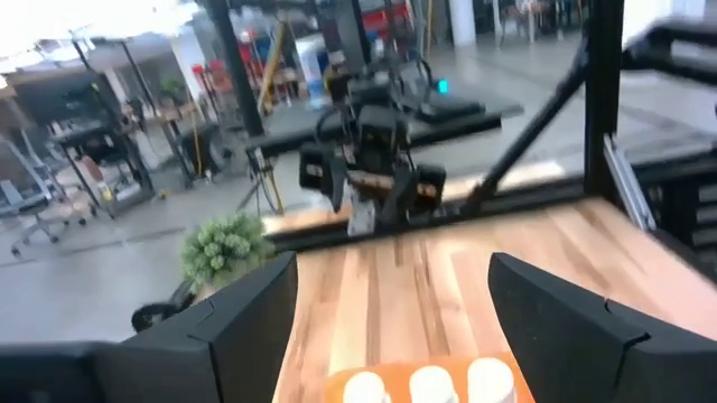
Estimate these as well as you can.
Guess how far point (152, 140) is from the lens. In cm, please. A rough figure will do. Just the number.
433
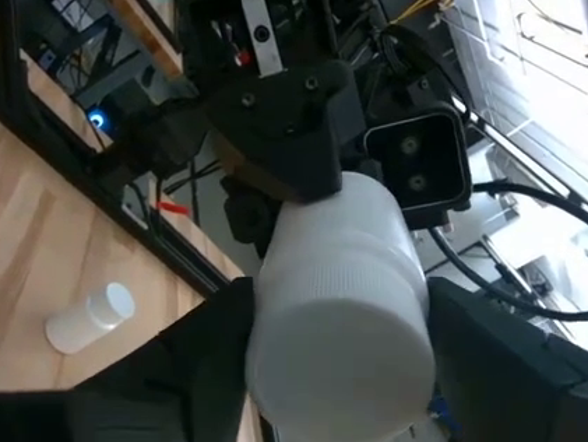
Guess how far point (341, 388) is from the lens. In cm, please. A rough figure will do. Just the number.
9
